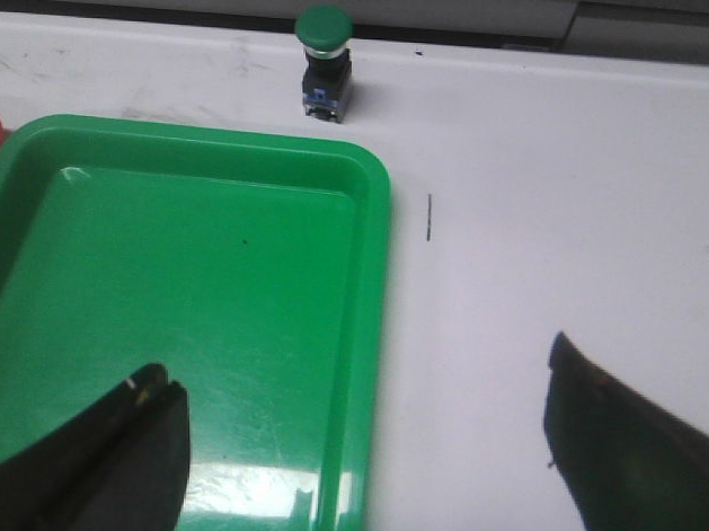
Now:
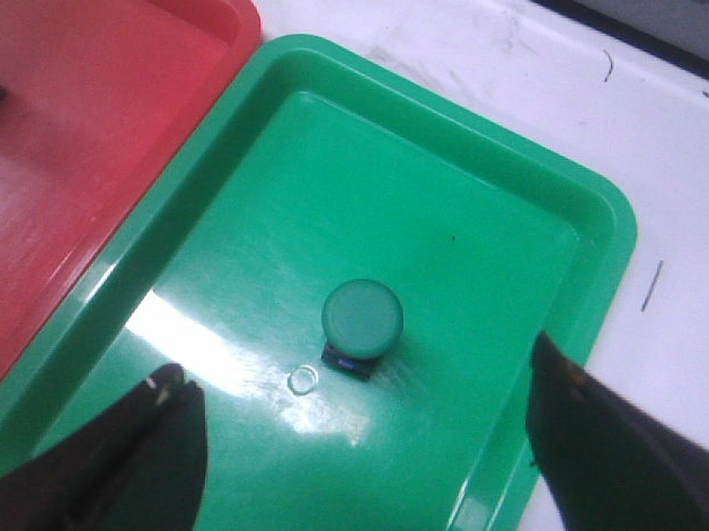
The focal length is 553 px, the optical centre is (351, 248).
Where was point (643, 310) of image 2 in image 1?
[428, 240]
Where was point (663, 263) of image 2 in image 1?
[431, 195]
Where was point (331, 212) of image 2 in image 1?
[124, 263]
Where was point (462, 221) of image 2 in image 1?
[250, 225]
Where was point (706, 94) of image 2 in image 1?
[419, 53]
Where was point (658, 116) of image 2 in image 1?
[388, 83]
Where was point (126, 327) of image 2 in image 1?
out of view
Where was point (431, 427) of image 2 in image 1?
[275, 414]
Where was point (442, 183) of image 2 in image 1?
[221, 200]
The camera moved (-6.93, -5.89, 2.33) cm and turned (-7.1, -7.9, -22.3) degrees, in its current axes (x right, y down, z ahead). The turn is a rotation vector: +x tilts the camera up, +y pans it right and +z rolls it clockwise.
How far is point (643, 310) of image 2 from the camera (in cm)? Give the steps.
In image 1: (428, 240)
Lens distortion: small
Without the rotation = (428, 240) rotated by (7.1, 7.9, 22.3) degrees = (517, 217)
Disparity in x = 517 - 643 = -126 px
Pixels from centre = 517 - 351 = 166 px
Depth = (focal length × move right - pixels from centre × move ahead) / disparity = (553 × (-6.93) - 166 × 2.33) / (-126) = (-3832.29 - 386.78) / (-126) = -4219.07 / (-126) = 33.5 cm
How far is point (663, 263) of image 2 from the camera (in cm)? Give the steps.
In image 1: (431, 195)
Lens distortion: small
Without the rotation = (431, 195) rotated by (7.1, 7.9, 22.3) degrees = (540, 175)
Disparity in x = 540 - 663 = -123 px
Pixels from centre = 540 - 351 = 189 px
Depth = (focal length × move right - pixels from centre × move ahead) / disparity = (553 × (-6.93) - 189 × 2.33) / (-123) = (-3832.29 - 440.37) / (-123) = -4272.66 / (-123) = 34.7 cm
